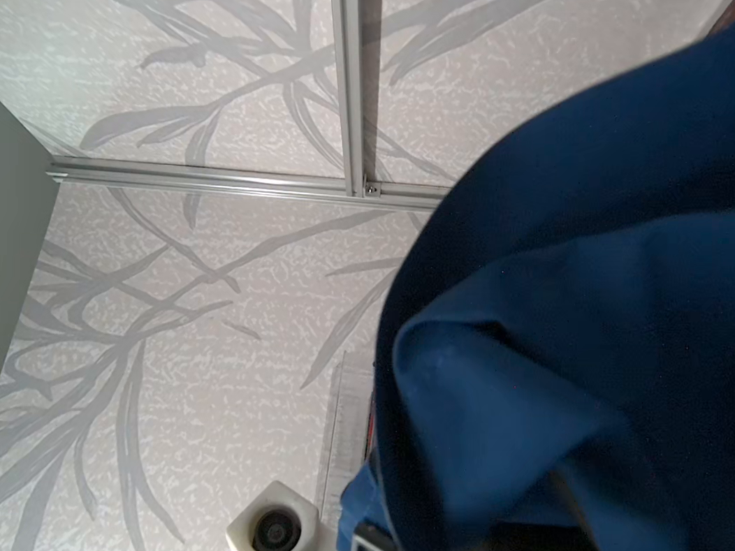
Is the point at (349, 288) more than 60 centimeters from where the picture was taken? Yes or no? Yes.
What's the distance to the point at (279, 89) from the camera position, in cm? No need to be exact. The point at (279, 89) sits about 70 centimeters away.
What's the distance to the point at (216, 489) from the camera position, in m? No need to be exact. It's about 0.71 meters away.
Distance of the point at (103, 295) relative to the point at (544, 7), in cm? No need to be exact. Roughly 77 centimeters in a straight line.
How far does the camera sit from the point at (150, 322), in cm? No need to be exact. 81 centimeters, roughly.
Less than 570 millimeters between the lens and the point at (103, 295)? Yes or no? No.
